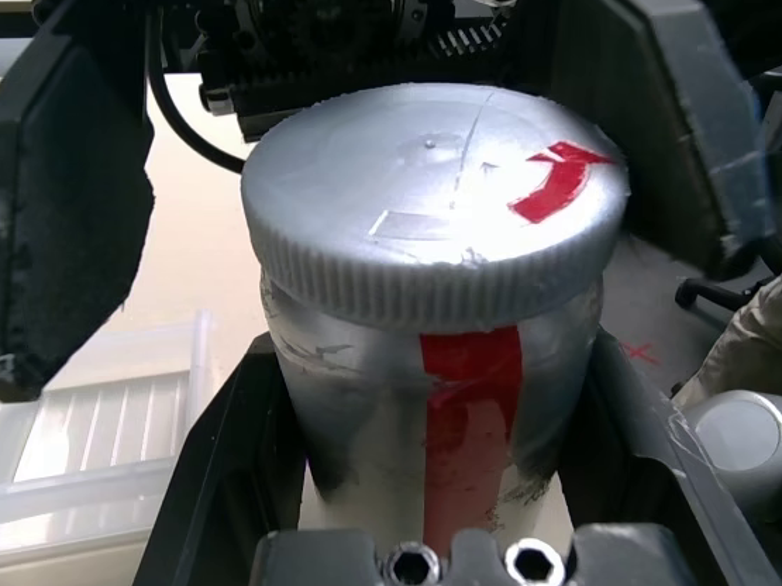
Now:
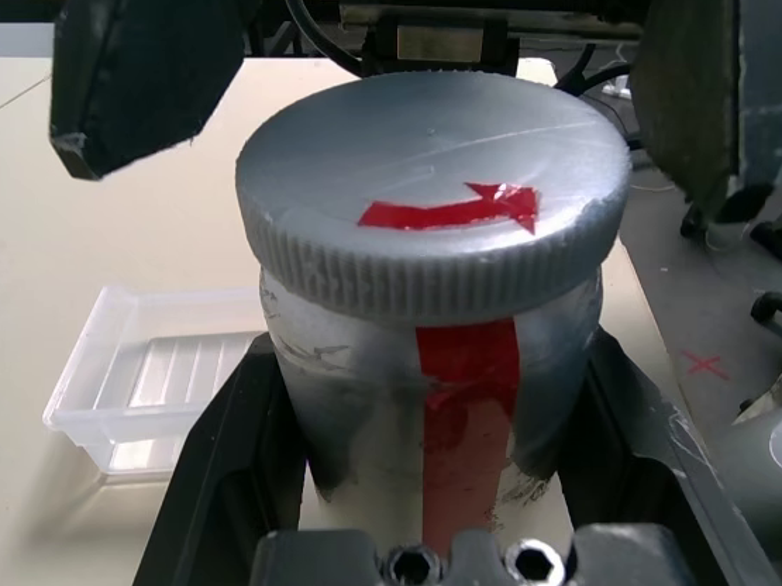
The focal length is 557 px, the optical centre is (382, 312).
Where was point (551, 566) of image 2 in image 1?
on the gripper
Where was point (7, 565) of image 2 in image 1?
out of view
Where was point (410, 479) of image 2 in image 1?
on the gripper
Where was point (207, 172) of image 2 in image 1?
hidden
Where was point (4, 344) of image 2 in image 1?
out of view
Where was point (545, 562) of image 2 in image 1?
on the gripper
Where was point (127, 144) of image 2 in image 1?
on the gripper
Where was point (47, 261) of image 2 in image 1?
out of view
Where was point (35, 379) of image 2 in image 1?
out of view
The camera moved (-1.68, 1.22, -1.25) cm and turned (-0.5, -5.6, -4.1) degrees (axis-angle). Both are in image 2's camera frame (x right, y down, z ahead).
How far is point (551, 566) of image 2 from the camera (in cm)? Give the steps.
Same point in image 1: it moves with the camera, so can't triangulate
Depth ≈ 6.7 cm
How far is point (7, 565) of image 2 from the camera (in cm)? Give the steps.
Same point in image 1: out of view, so can't triangulate
Depth ≈ 20.8 cm
